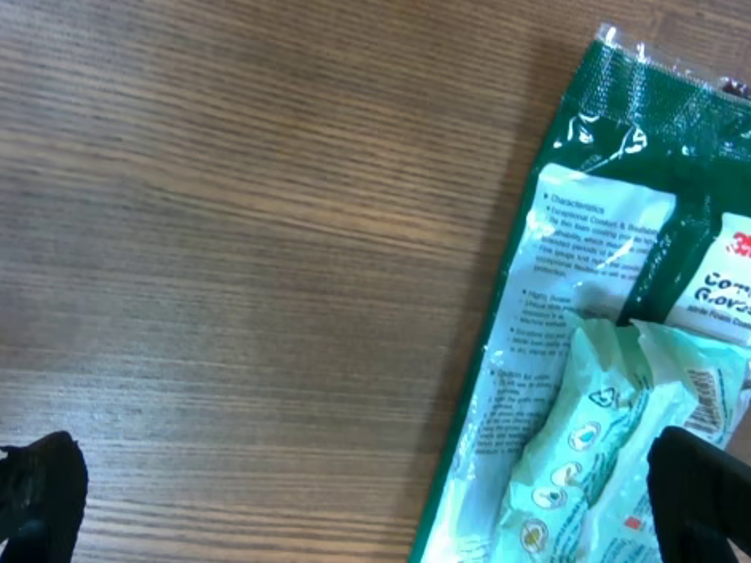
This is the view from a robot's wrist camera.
Input: Question for the scene: gripper goes 5 centimeters ahead in its facing direction — is the package at column 702, row 182 still beyond it?
Output: yes
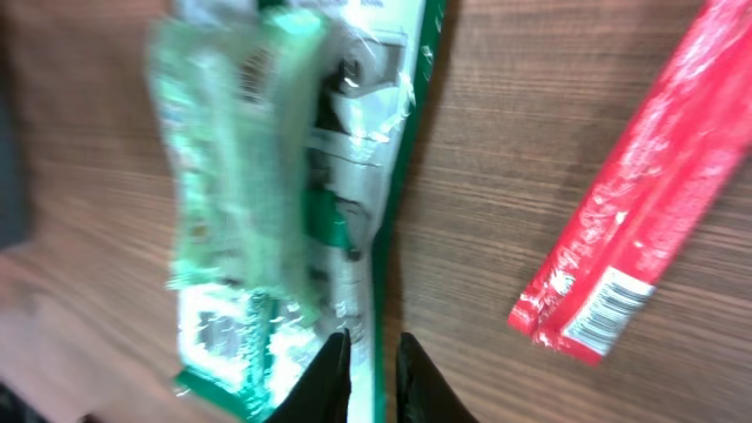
Input: Question for the scene: gripper goes 5 centimeters ahead in its facing direction — is the barcode at column 619, row 294 still beyond it?
Output: no
